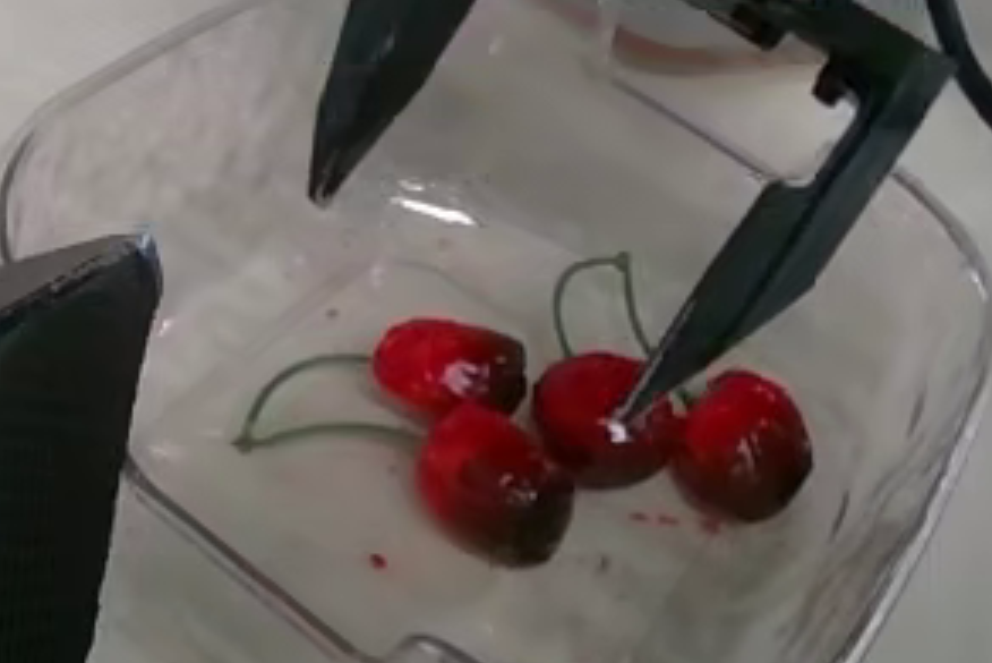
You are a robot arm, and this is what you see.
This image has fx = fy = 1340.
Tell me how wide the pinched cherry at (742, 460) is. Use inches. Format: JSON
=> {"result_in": 1.2}
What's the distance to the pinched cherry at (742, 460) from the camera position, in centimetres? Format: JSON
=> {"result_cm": 28.3}
